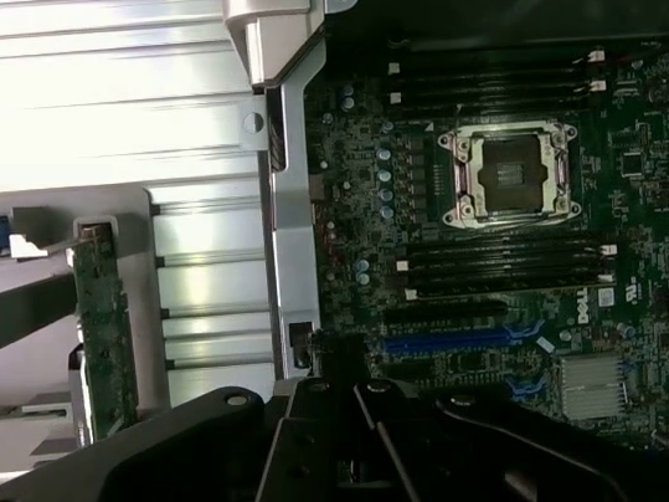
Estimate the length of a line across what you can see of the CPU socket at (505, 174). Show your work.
True span ≈ 8.2 cm
Endpoints: (454, 178), (567, 170)
Span in pixels = √((567 − 454)² + (178 − 170)²) = 113 px
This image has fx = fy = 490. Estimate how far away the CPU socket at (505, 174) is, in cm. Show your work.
Depth = focal length × true span / span in pixels = 490 × 8.2 / 113 = 35.6 cm
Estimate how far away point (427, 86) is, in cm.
34.5
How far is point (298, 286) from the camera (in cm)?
20.3
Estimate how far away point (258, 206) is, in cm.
36.8
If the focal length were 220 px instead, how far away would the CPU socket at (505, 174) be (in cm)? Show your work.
Depth = focal length × true span / span in pixels = 220 × 8.2 / 113 = 16.0 cm
